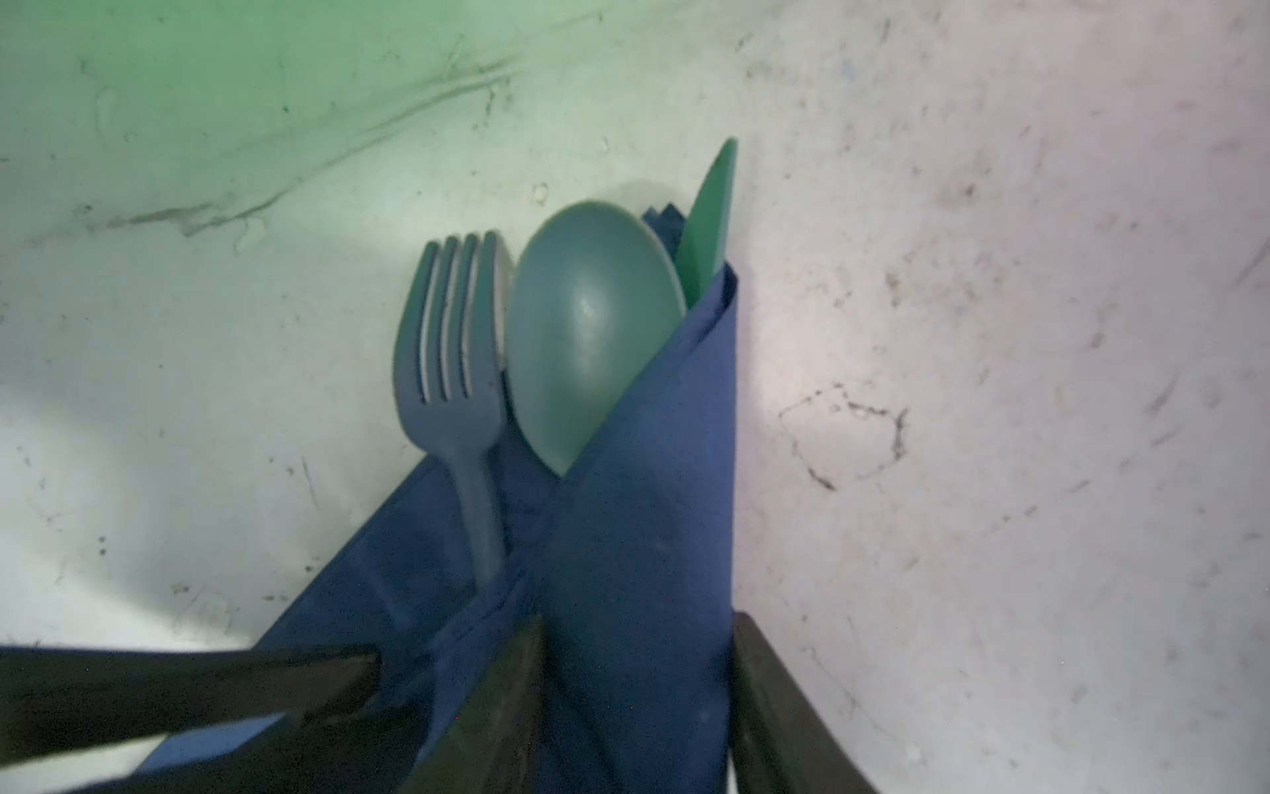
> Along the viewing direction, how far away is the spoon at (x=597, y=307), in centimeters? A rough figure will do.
8cm.
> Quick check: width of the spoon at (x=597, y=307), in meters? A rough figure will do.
0.04m.
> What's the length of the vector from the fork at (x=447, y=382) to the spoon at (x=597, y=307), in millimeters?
36mm.
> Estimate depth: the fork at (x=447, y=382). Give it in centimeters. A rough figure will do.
9cm.
